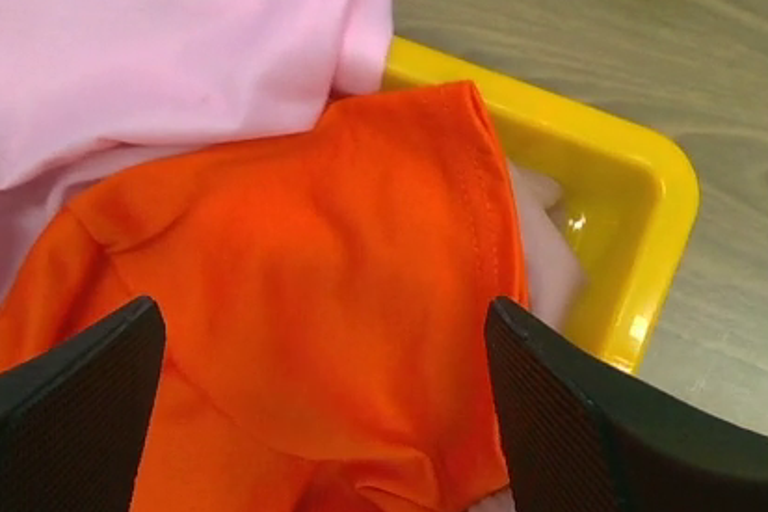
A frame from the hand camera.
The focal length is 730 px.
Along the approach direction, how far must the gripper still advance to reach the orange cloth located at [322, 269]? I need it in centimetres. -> That'd be 5.4 cm.
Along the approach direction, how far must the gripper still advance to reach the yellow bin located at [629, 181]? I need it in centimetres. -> That'd be 6.3 cm.
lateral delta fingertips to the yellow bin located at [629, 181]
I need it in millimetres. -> Close to 87 mm right.
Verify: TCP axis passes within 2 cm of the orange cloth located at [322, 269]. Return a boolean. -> False
